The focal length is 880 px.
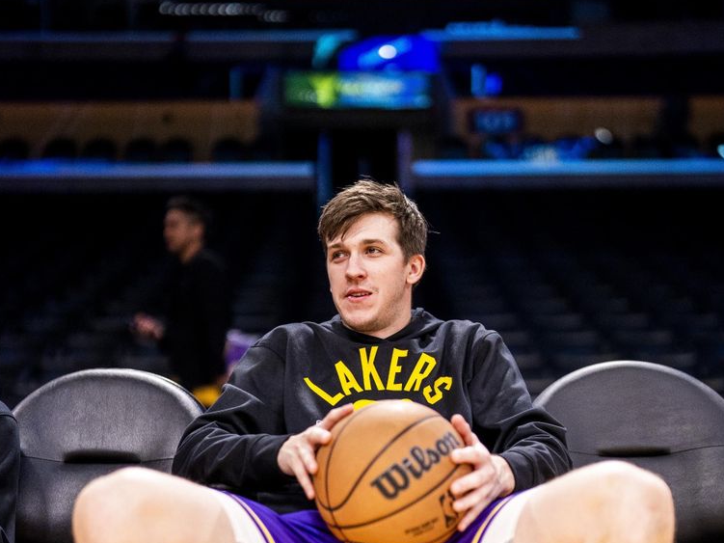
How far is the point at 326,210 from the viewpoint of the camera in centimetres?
207

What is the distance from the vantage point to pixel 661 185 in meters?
11.2

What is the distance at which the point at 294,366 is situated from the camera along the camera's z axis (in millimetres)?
1996

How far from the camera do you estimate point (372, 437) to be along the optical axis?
153cm

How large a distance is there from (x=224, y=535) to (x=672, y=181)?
1065 centimetres

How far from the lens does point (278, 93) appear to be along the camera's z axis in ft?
40.4

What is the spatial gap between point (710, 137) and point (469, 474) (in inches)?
447

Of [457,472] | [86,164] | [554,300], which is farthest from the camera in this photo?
[86,164]

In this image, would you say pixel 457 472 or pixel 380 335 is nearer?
pixel 457 472

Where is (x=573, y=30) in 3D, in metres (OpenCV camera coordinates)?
(2.88, -3.28, 11.92)

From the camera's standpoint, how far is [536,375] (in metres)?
6.67

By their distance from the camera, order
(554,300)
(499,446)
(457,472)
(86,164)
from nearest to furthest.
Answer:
(457,472) < (499,446) < (554,300) < (86,164)

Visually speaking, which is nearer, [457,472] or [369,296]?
[457,472]

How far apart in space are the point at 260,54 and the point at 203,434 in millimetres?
10756

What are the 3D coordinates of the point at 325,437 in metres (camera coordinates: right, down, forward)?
(-0.07, 0.30, 1.59)

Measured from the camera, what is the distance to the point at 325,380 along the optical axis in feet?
6.47

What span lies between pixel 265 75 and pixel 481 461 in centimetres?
1241

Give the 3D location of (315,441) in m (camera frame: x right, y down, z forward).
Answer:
(-0.08, 0.31, 1.60)

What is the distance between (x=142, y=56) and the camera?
38.9 feet

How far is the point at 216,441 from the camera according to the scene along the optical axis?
179 centimetres

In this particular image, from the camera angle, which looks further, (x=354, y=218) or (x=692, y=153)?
(x=692, y=153)

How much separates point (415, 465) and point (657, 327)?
6.49 metres

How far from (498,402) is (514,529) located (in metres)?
0.47
